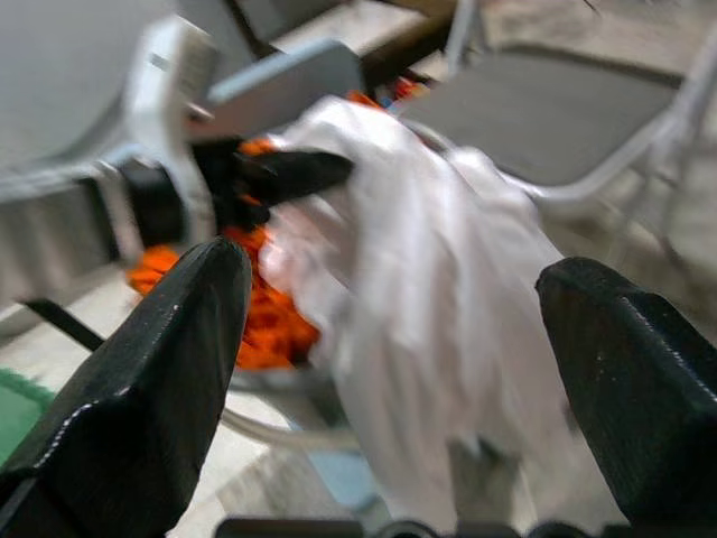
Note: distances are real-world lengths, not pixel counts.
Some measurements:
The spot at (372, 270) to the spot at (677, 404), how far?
Looks like 0.255 m.
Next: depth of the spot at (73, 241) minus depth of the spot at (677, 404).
It's 0.153 m farther away.
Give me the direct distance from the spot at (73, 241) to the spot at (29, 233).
That's roughly 0.019 m.
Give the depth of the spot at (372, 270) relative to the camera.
Somewhere near 0.313 m.
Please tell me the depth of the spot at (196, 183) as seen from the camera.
Estimated at 0.237 m.
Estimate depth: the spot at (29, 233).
It's roughly 0.198 m from the lens.
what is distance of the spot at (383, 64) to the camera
Around 0.921 m.
